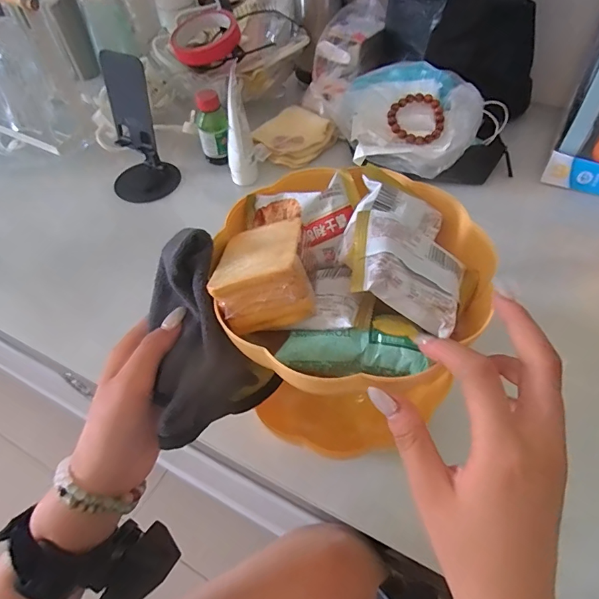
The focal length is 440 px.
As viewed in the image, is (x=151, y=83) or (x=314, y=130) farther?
(x=151, y=83)

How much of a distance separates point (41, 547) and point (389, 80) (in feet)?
1.970

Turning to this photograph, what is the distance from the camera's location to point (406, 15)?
559 mm

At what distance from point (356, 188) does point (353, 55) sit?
38.0cm

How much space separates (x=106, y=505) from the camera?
263mm

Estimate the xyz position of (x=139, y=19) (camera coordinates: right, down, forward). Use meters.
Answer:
(-0.316, -0.552, 0.868)

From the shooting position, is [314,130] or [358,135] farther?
[314,130]

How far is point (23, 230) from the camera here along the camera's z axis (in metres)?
1.050

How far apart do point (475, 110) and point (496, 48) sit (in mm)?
95

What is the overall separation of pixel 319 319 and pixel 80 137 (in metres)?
0.586

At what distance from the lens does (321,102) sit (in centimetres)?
62.7

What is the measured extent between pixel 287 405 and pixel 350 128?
14.91 inches

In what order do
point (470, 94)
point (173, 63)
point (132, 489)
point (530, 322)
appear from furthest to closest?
point (173, 63) → point (470, 94) → point (132, 489) → point (530, 322)

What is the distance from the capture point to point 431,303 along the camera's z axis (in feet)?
0.839

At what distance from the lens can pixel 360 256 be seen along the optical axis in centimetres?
26.1

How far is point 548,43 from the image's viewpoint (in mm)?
622

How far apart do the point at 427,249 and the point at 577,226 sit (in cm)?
39.9

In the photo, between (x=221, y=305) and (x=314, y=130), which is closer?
(x=221, y=305)

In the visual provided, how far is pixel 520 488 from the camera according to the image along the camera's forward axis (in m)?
0.191

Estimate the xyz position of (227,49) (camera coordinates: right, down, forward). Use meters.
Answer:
(-0.100, -0.346, 0.609)

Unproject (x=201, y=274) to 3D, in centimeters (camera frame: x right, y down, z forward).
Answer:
(-6.2, -1.6, 27.6)

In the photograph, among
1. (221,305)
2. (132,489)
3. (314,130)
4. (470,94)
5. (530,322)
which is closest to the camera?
(530,322)

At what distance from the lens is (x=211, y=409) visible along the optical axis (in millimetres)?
279
